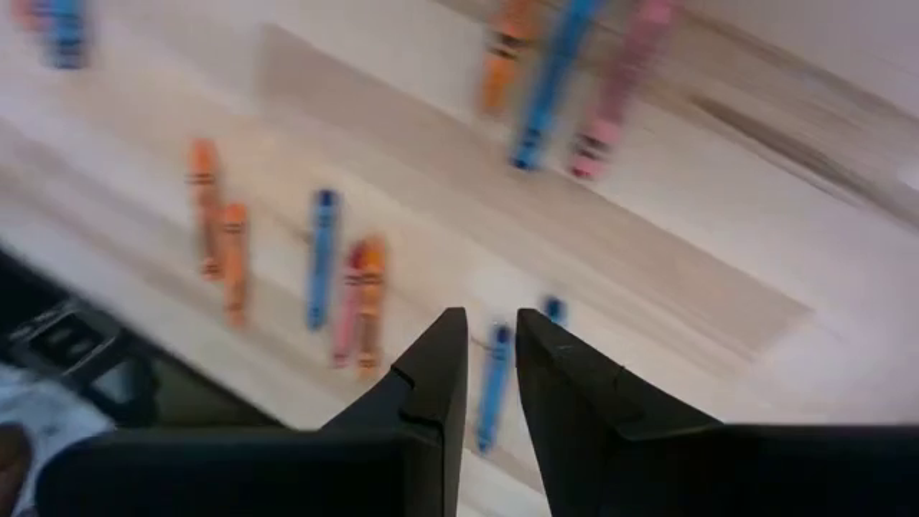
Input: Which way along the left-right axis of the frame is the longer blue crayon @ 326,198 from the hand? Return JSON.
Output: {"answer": "left"}
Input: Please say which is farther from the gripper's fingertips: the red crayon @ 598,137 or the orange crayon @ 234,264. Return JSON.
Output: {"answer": "orange crayon"}
